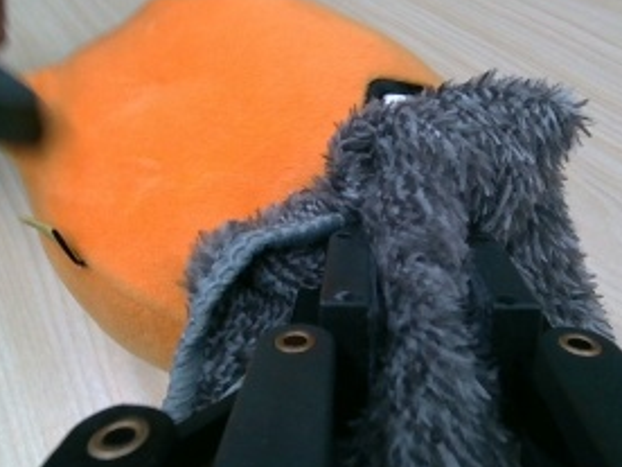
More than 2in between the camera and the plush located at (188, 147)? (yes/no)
yes

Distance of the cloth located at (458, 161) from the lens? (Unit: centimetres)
around 8.7cm

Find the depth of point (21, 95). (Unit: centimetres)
around 11.5cm

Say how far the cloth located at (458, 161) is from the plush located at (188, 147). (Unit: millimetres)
around 71mm

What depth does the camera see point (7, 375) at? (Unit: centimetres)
around 18.3cm

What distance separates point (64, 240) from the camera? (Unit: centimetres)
around 13.9cm

